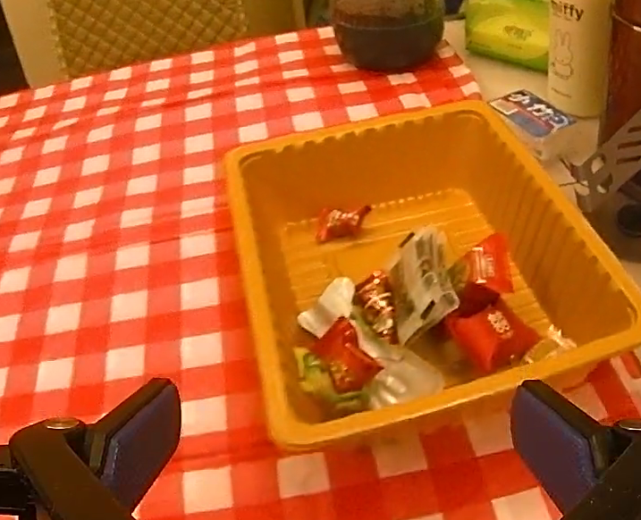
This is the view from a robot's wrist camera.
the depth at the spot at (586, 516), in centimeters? Relative to the camera, the spot at (586, 516) sits at a depth of 6.9 cm.
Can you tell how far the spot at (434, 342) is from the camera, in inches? The depth of the spot at (434, 342) is 16.0 in.
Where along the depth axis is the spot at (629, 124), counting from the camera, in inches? The spot at (629, 124) appears at a camera distance of 17.6 in.
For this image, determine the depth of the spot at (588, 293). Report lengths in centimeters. Seen from the camera, the spot at (588, 293) lies at a depth of 37.3 cm.
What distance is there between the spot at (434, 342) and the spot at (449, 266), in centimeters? distance from the spot at (434, 342) to the spot at (449, 266) is roughly 6.8 cm
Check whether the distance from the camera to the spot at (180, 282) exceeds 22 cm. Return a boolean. true
